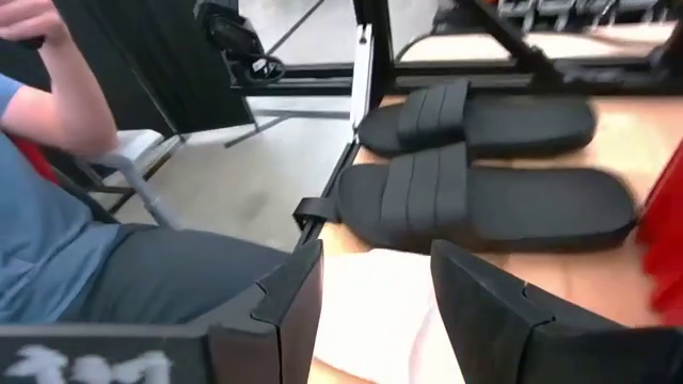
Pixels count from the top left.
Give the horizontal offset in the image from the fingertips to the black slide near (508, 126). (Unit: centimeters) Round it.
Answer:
Right 17 centimetres.
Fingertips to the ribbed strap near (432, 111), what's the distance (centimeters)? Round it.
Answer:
31 centimetres.
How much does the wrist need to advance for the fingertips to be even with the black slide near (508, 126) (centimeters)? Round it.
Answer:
28 centimetres.
